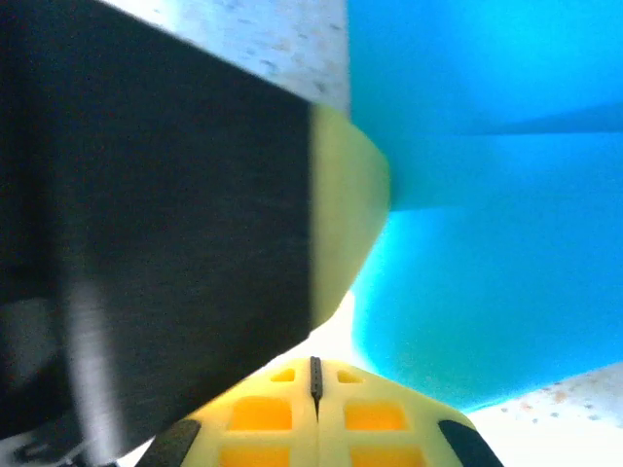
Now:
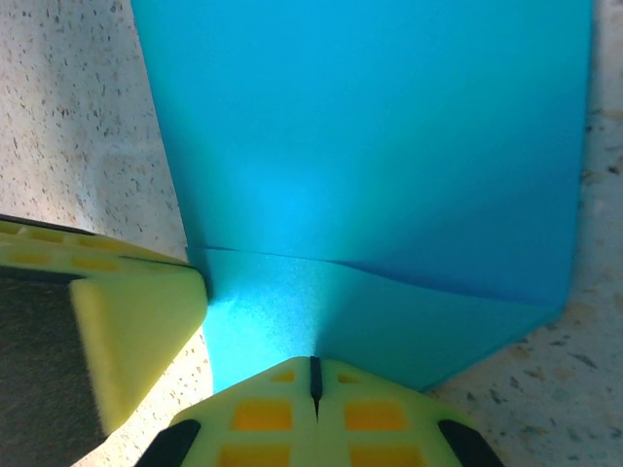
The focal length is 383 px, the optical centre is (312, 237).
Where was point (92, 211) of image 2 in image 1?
hidden
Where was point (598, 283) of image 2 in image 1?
out of view
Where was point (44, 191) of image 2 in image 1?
hidden
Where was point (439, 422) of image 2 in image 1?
on the gripper
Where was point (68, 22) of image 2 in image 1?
out of view
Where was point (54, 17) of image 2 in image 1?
out of view
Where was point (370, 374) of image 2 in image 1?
on the gripper
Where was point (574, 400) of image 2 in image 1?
out of view
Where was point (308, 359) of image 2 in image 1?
on the gripper
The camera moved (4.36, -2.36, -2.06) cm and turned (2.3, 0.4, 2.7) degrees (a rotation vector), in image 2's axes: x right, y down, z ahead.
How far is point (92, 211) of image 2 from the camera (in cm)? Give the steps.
Same point in image 1: hidden, so can't triangulate
Estimated depth: about 15.0 cm
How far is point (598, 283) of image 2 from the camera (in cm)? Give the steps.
Same point in image 1: out of view, so can't triangulate
Estimated depth: about 5.5 cm
